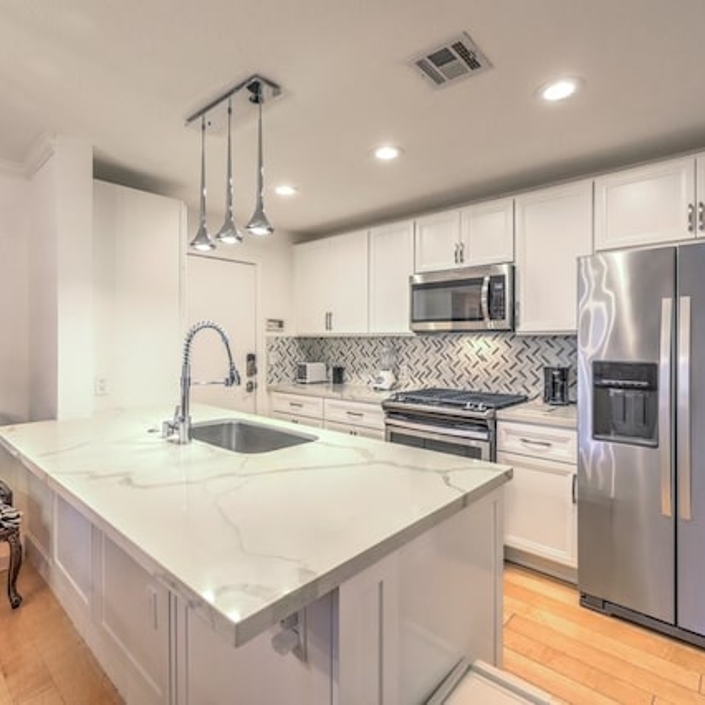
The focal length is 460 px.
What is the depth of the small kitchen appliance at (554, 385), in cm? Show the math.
Endpoints: (556, 365), (556, 405)
Actual span ~ 25.5 cm
Span in the image = 405 - 365 = 40 px
Depth = focal length * actual span / span in the image = 460 * 25.5 / 40 = 293.2 cm
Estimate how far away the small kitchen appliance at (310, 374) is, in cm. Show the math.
Endpoints: (296, 373), (328, 373)
Actual span ~ 30.2 cm
Span in the image = 328 - 296 = 32 px
Depth = focal length * actual span / span in the image = 460 * 30.2 / 32 = 434.1 cm
